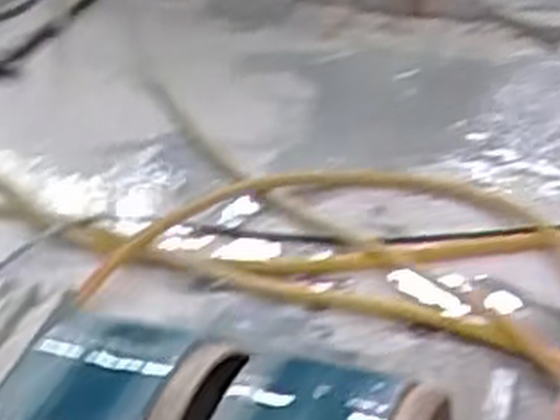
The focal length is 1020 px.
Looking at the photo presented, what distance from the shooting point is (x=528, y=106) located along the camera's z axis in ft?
8.488

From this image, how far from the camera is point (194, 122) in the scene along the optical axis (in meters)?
2.490

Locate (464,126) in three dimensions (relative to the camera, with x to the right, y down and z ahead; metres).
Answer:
(0.441, -0.201, 2.532)

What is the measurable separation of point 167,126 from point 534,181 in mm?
857

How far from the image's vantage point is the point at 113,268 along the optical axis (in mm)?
1979

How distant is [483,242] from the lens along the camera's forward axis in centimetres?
208.4

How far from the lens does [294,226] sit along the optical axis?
85.38 inches

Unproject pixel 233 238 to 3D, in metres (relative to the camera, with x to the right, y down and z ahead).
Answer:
(-0.100, 0.060, 2.122)

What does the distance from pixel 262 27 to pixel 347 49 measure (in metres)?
0.259

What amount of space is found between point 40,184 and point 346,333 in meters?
0.829

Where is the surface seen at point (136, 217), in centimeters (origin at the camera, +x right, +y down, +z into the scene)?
(-31.8, 1.6, 222.8)

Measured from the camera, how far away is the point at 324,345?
186.6 cm

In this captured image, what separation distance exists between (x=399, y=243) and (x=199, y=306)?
43.6 centimetres

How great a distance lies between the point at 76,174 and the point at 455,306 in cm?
93.4

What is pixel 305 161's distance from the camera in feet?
7.791

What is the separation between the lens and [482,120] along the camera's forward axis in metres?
2.546

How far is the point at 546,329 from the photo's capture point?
74.53 inches
